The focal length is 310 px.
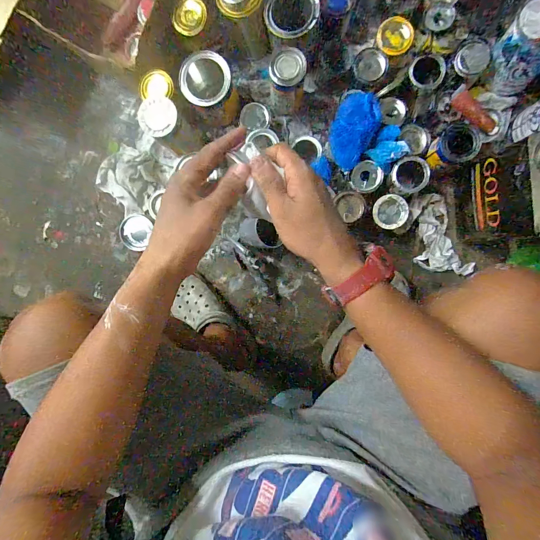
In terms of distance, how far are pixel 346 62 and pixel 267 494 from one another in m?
0.783

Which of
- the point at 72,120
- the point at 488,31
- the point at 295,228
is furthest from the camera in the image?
the point at 72,120

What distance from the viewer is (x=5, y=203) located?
2.774 ft

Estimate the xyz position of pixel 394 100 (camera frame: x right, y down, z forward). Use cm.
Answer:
(26.1, -35.7, 66.0)

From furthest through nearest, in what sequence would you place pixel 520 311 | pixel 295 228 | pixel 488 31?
1. pixel 488 31
2. pixel 520 311
3. pixel 295 228

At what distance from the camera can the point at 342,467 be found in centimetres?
36.0

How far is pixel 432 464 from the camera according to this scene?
35.8 cm

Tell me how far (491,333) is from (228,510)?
54.2cm

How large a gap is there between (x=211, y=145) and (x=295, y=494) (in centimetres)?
38.3

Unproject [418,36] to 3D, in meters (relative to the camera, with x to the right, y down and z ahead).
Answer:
(0.313, -0.492, 0.660)

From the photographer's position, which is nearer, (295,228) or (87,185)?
(295,228)

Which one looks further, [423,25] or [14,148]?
[14,148]

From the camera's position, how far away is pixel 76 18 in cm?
76.6

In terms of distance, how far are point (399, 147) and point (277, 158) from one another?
411 mm

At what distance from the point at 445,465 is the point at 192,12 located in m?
0.852

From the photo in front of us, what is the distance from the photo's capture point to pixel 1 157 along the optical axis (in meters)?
0.829

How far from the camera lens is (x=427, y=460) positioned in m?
0.362

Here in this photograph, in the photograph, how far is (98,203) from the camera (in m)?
0.809

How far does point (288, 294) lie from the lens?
0.783 metres

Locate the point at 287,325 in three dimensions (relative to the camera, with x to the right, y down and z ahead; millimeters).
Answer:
(44, 139, 782)

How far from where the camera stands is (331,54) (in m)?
0.678

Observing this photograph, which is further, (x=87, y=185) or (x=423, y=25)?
(x=87, y=185)

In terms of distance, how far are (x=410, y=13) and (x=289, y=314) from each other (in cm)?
69.7
